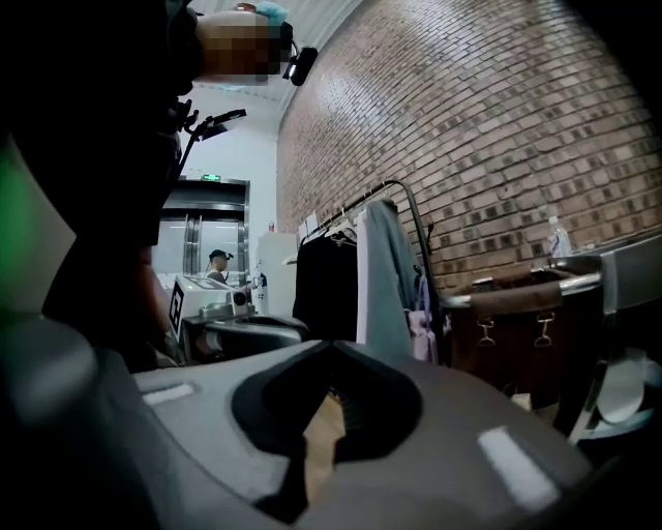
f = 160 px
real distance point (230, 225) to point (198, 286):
296.0 centimeters
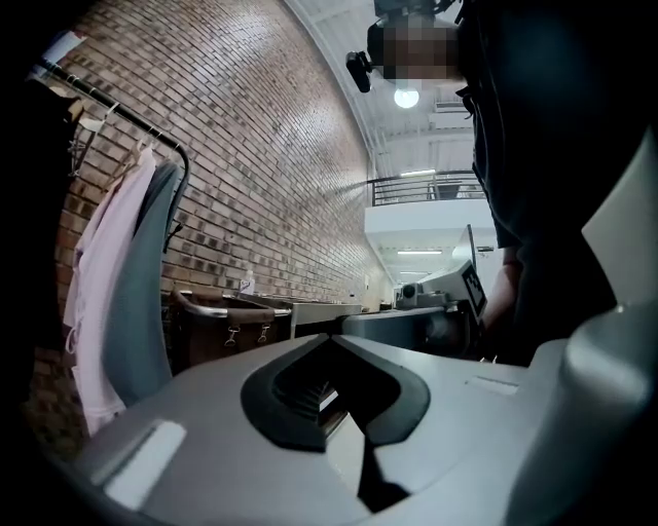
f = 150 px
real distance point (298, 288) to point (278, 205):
67.9 centimeters
